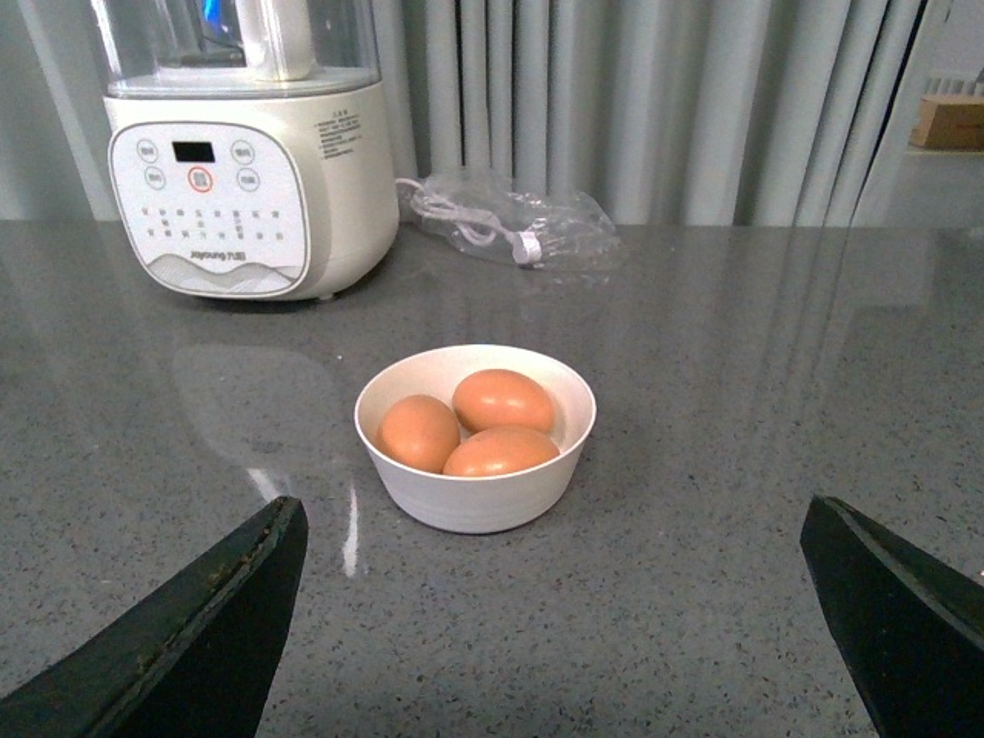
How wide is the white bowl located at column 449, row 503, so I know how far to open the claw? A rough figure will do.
~11 cm
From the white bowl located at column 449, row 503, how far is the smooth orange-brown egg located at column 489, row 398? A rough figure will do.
~7 cm
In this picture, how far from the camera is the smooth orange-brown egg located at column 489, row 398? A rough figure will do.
~33 cm
